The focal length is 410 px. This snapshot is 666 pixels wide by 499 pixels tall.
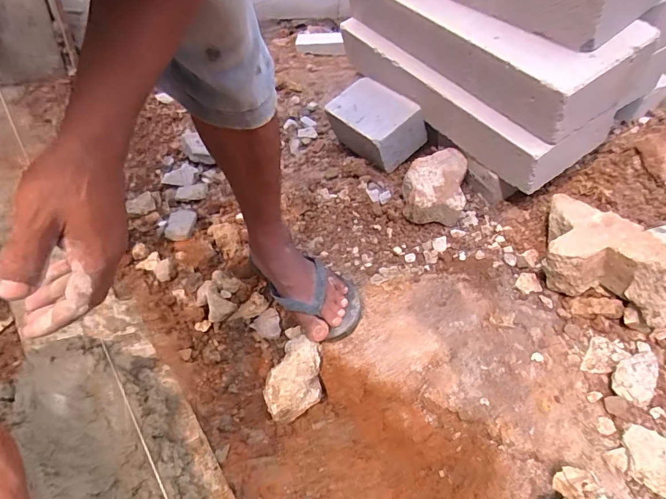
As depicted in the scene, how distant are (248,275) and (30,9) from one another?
117.0 centimetres

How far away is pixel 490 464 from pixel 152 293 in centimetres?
64.1

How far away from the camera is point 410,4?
829mm

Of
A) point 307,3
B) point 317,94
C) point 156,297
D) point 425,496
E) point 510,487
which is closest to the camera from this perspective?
point 510,487

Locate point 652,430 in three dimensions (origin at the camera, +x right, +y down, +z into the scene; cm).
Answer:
(40.7, 23.1, 48.8)

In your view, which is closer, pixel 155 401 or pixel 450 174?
pixel 155 401

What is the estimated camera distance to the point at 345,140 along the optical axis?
3.364 feet

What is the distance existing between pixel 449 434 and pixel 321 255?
1.286ft

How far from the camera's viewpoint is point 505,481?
47.0cm

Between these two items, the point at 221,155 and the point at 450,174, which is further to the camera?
the point at 450,174

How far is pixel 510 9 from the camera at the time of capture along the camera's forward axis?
0.672m

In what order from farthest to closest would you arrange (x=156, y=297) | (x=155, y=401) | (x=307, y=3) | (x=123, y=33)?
(x=307, y=3) > (x=156, y=297) > (x=155, y=401) > (x=123, y=33)

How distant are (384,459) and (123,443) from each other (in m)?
0.348

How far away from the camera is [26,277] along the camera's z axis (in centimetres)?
28.8

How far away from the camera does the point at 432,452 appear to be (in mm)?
509

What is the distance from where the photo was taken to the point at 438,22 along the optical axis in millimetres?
779

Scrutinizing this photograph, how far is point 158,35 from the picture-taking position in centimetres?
31.5

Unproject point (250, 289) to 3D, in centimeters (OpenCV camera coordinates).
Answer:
(-14.9, 7.3, 76.2)

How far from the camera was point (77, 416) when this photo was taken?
0.582m

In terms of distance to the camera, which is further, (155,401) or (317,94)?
(317,94)

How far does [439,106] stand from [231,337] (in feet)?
1.994

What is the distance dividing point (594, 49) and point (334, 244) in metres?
0.542

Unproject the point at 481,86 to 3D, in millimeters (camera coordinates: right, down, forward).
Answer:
(270, -297, 720)
